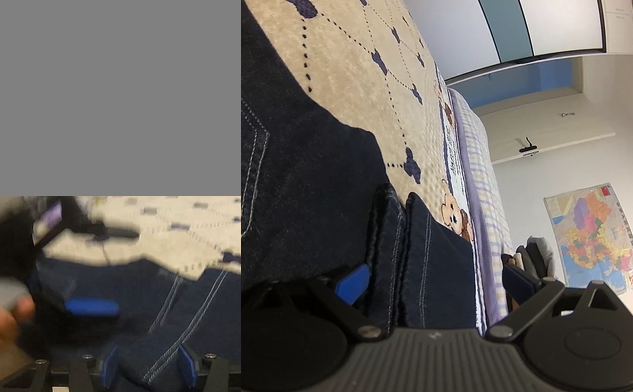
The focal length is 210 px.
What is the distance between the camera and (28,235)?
151 mm

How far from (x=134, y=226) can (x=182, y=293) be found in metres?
0.36

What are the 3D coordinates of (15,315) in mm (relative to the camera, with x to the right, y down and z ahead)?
(-82, 16, 152)

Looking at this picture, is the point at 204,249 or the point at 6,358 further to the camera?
the point at 204,249

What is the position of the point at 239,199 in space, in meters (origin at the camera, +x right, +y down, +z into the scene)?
(0.495, -0.411, 0.747)

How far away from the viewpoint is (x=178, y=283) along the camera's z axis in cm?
26.9

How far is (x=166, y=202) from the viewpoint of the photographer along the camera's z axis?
780mm

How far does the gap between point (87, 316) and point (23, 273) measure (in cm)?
8.5

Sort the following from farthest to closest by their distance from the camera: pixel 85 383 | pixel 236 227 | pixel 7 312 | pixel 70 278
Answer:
pixel 236 227, pixel 70 278, pixel 7 312, pixel 85 383

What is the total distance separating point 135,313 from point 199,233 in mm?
319

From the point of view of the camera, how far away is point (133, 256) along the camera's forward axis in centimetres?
40.2

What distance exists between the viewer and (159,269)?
298 mm

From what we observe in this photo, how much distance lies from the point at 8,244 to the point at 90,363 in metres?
0.12

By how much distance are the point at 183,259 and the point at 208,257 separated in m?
0.05

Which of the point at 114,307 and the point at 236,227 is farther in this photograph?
the point at 236,227

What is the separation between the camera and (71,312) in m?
0.22

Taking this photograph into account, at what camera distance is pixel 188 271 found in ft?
1.09

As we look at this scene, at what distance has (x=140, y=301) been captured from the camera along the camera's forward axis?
25.7 cm

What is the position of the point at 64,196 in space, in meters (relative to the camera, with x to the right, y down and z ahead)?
(-0.040, -0.065, 0.131)

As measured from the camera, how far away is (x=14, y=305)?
0.15 m

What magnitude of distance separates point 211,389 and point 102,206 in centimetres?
92.1

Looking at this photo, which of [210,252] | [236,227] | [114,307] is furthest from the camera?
[236,227]

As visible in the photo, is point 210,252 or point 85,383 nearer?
point 85,383
